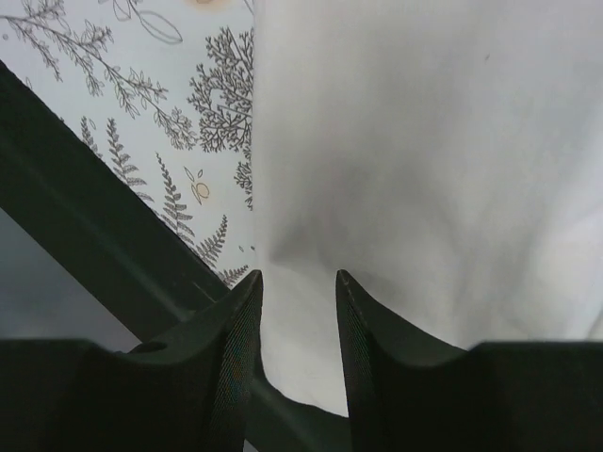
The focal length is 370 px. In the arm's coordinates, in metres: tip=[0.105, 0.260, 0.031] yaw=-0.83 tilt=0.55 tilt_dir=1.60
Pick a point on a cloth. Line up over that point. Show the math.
Cloth: at (428, 140)
Spot straight below the gripper: (314, 257)
Gap right in the image ≈ 0.039 m
Gap up in the image ≈ 0.057 m
Image right, in the arm's axes = (cos(yaw), sin(yaw)) = (cos(-0.83), sin(-0.83)) = (0.675, -0.738)
Image up, in the arm's axes = (-sin(yaw), cos(yaw)) = (0.738, 0.675)
Move = gap right × image right + gap up × image up = 0.039 × (0.675, -0.738) + 0.057 × (0.738, 0.675) = (0.068, 0.010) m
New position = tip + move = (0.105, 0.260) + (0.068, 0.010) = (0.173, 0.270) m
Distance to move = √(0.068² + 0.010²) = 0.069 m
Already lined up (within 0.02 m)? 0.069 ≥ 0.02, so no
